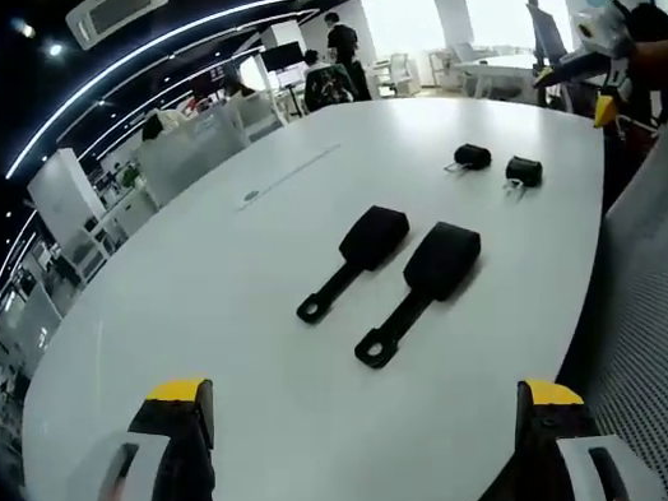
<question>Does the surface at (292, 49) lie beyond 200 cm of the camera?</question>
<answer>Yes</answer>
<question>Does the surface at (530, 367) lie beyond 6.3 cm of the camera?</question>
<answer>Yes</answer>
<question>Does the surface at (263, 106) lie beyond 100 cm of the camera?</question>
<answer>Yes</answer>
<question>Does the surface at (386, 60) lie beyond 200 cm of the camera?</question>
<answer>Yes</answer>
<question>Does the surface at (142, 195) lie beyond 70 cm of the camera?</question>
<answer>Yes</answer>
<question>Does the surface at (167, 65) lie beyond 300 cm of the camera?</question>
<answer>Yes</answer>
